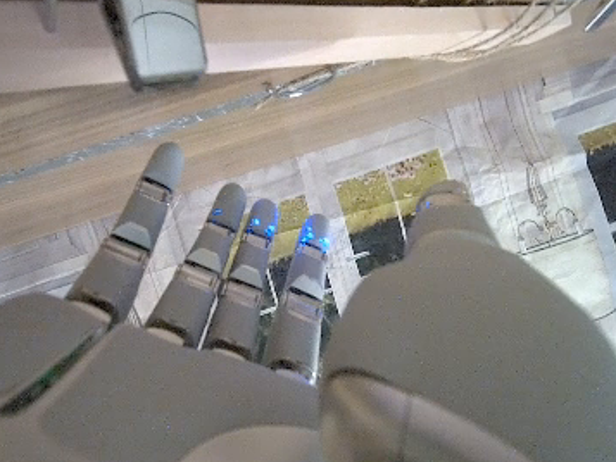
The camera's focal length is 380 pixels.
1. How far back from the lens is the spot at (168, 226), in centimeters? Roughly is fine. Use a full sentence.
The z-distance from the camera to the spot at (168, 226) is 50 centimeters.
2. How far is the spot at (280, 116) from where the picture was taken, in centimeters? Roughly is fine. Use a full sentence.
Relative to the camera, the spot at (280, 116) sits at a depth of 32 centimeters.
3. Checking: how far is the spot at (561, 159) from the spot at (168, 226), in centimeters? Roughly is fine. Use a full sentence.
The actual distance between the spot at (561, 159) and the spot at (168, 226) is close to 54 centimeters.
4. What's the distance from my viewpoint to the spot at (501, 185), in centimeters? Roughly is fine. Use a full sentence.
The distance between the lens and the spot at (501, 185) is 56 centimeters.
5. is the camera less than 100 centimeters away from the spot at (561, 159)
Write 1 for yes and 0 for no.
1
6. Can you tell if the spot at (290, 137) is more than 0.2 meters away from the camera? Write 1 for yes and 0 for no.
1
